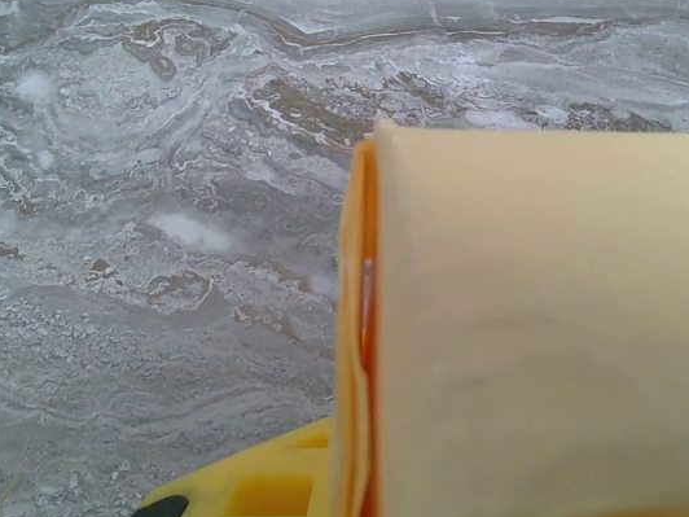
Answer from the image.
The surface at [23, 299] appears at a camera distance of 6.9 in.
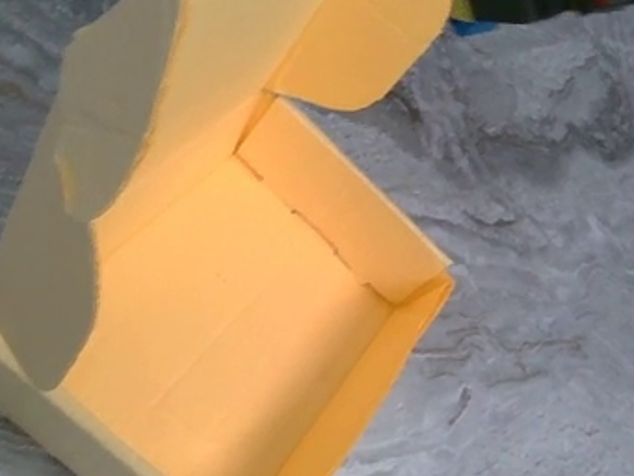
The surface at [101, 385] appears at a camera distance of 9.8 in.
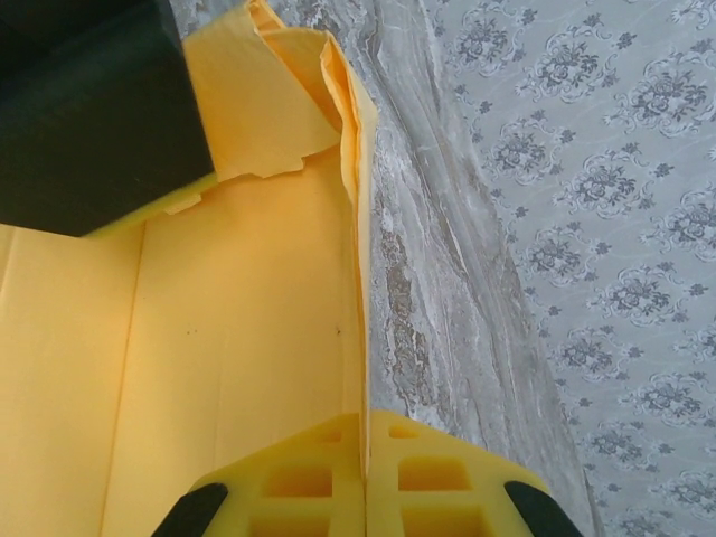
The surface at [200, 120] appears at a camera distance of 3.3 in.
